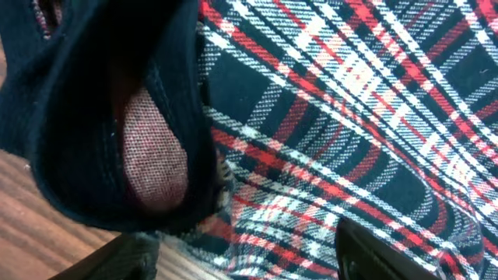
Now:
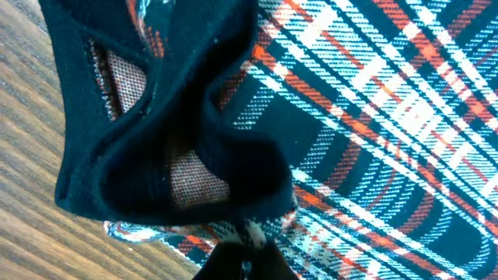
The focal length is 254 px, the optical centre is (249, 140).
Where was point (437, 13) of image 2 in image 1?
out of view
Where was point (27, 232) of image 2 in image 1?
out of view
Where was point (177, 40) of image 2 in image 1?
out of view
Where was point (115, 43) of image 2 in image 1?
out of view
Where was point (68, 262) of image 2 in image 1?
out of view
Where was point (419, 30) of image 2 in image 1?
out of view
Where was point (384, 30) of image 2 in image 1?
out of view
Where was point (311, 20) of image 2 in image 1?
out of view
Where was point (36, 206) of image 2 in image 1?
out of view
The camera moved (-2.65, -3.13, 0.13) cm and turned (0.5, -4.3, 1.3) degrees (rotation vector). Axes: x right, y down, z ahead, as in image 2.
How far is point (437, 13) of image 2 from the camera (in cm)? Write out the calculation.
In image 1: out of view, so can't triangulate
Estimated depth ~ 9.7 cm
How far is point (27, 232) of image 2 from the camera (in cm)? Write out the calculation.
In image 1: out of view, so can't triangulate
Estimated depth ~ 10.5 cm
